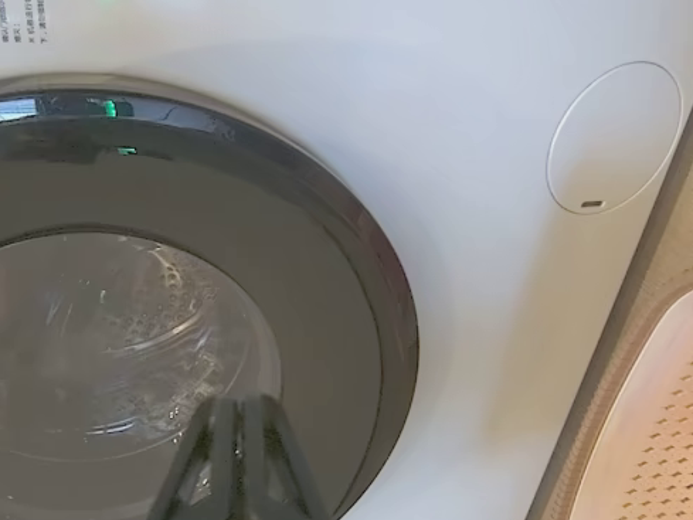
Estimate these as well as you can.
the spot at pixel (x=680, y=328) distance to camera - 45 cm
the spot at pixel (x=393, y=512) z distance from camera - 68 cm
depth of the spot at pixel (x=16, y=255) - 44 cm
the spot at pixel (x=466, y=449) vs the spot at pixel (x=101, y=57) nearer camera - the spot at pixel (x=101, y=57)
distance between the spot at pixel (x=245, y=204) and the spot at pixel (x=16, y=255) - 16 cm
the spot at pixel (x=468, y=245) camera depth - 55 cm
camera range to the spot at pixel (x=245, y=204) - 44 cm
